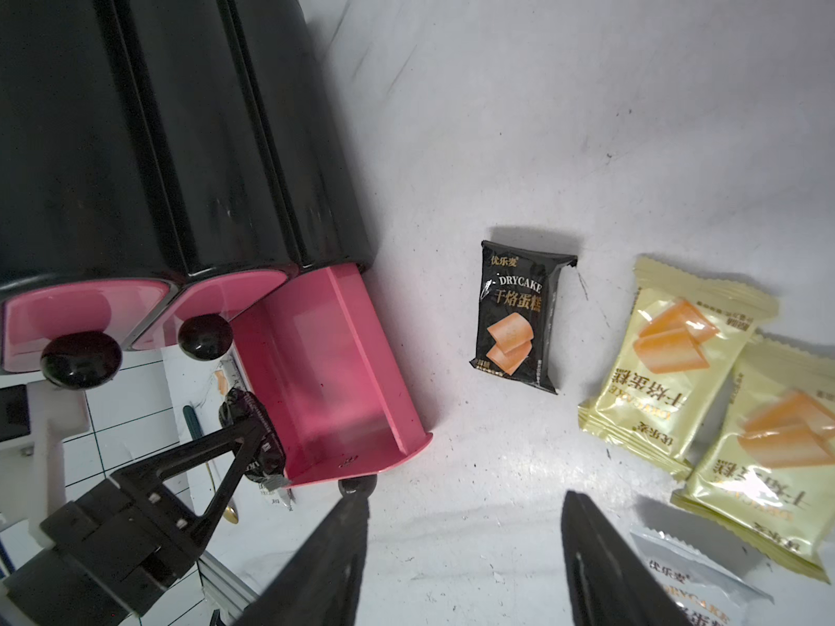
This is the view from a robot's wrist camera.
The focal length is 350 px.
<question>If the image were cropped to keep only x >= width / 2, would the glossy black ball knob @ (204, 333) be cut out?</question>
<answer>yes</answer>
<question>If the photo were rotated 180 degrees, which side of the glossy black ball knob would the black cookie packet @ (517, 272) be on, right or left?</question>
<answer>left</answer>
<question>To blur out the white packet @ (705, 590) for privacy, which half of the image should I blur, left or right?</question>
<answer>right</answer>
<question>Measuring each object's horizontal distance from the right edge of the image, which is farther, the white packet @ (705, 590) or the black cookie packet @ (517, 272)?</question>
<answer>the black cookie packet</answer>
<question>Which of the white packet @ (705, 590) or the black cookie packet @ (517, 272) has the larger y coordinate if y increases downward in the image?</question>
<answer>the white packet</answer>
